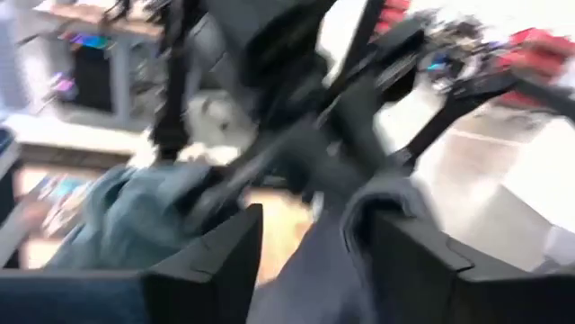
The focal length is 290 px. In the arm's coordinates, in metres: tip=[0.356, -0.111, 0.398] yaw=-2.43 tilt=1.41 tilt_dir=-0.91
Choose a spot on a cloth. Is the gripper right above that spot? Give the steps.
Cloth: at (130, 233)
Going straight down, the gripper lands: below the picture
Offset right in the picture ≈ -0.176 m
Offset up in the picture ≈ 0.229 m
Picture right, in the arm's axes = (cos(yaw), sin(yaw)) = (cos(-2.43), sin(-2.43)) = (-0.757, -0.653)
Picture up, in the arm's axes = (-sin(yaw), cos(yaw)) = (0.653, -0.757)
Move = offset right · picture right + offset up · picture up = -0.176 · (-0.757, -0.653) + 0.229 · (0.653, -0.757) = (0.283, -0.058) m
New position = tip + move = (0.356, -0.111) + (0.283, -0.058) = (0.639, -0.169) m
Distance to move = √(0.283² + (-0.058)²) = 0.289 m
Lined up (within 0.02 m)? 0.289 ≥ 0.02, so no
